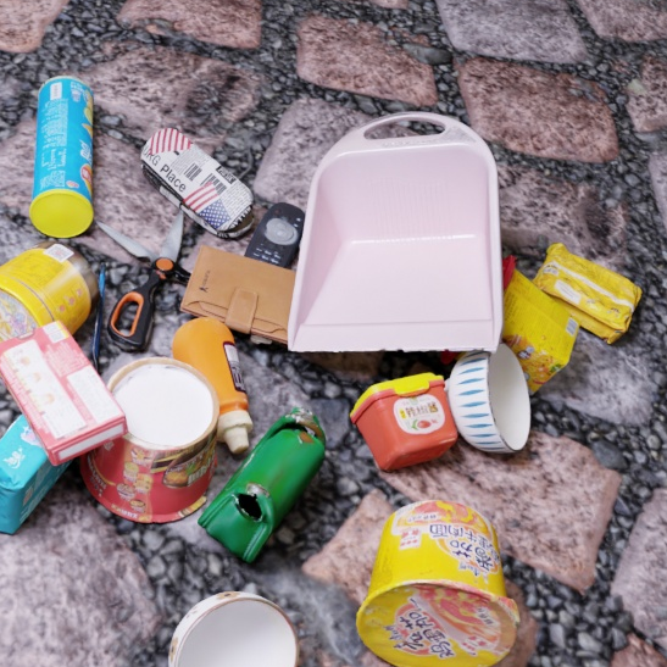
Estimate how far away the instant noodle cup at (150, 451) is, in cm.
107.3
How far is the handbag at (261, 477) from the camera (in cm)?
105.4
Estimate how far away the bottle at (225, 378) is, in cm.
115.3
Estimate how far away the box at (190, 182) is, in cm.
132.3
